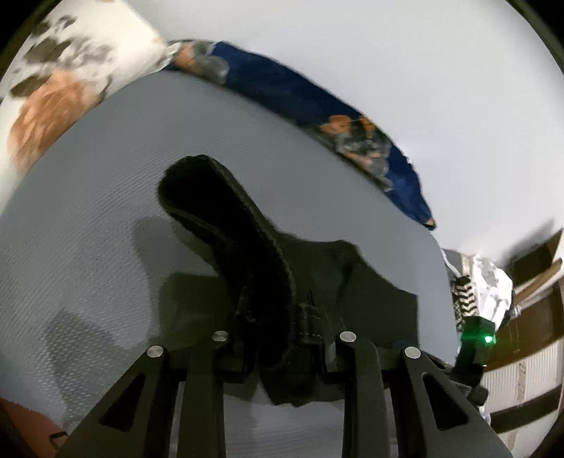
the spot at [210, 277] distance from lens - 8.3 in.
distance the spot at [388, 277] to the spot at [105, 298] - 18.0 in.
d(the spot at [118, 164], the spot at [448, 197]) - 37.6 in.
